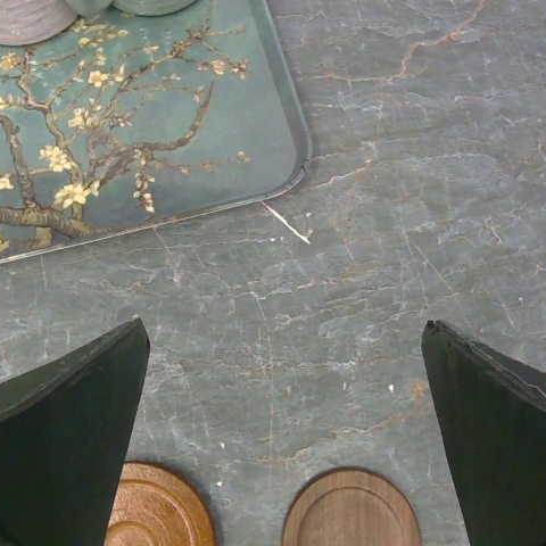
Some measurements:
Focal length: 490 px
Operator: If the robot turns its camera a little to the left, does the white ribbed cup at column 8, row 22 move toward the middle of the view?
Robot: yes
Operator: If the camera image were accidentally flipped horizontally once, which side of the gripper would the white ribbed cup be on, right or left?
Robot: right
